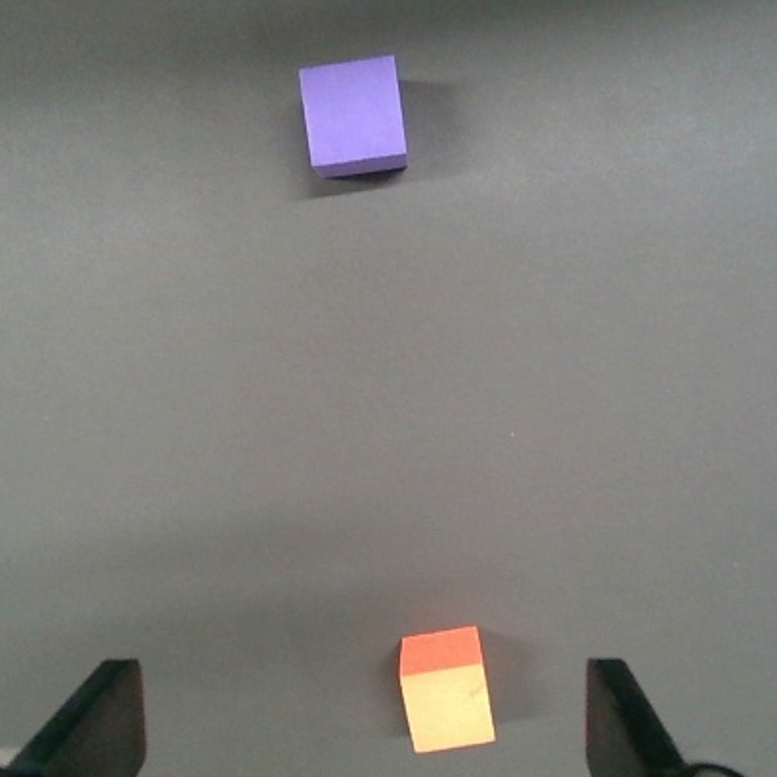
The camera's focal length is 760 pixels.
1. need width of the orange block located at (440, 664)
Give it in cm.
About 6.0 cm
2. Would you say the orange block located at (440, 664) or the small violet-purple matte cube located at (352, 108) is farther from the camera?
The orange block
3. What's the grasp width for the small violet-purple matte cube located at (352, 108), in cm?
About 6.1 cm
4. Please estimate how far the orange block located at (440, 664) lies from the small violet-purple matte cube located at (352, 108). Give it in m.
About 0.385 m
